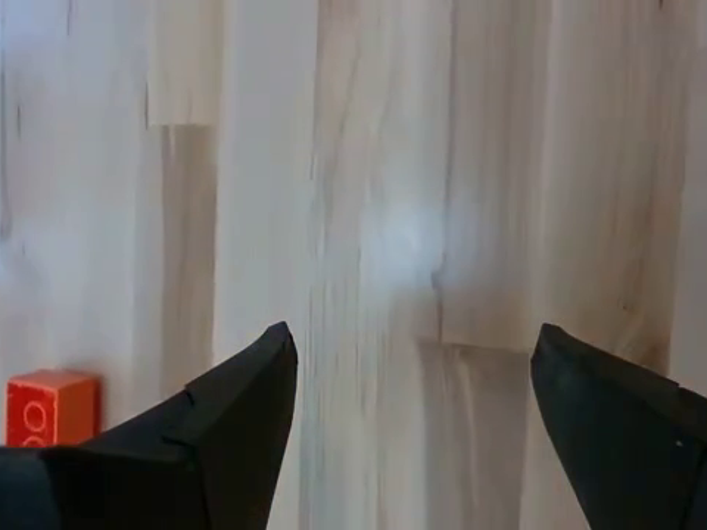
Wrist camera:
**Question:** Find an orange block and give the pixel. If it isn't there, say "skip".
**Answer:** (52, 408)

**Question:** Tell me the distance between the camera and the surface at (299, 246). Use cm.
**Answer:** roughly 19.4 cm

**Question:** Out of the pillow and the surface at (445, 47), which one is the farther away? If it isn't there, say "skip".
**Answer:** skip

**Question:** Where along the depth axis is the surface at (556, 137), counting from the camera? Use cm.
**Answer:** roughly 16.1 cm

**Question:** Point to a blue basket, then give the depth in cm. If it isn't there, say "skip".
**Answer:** skip

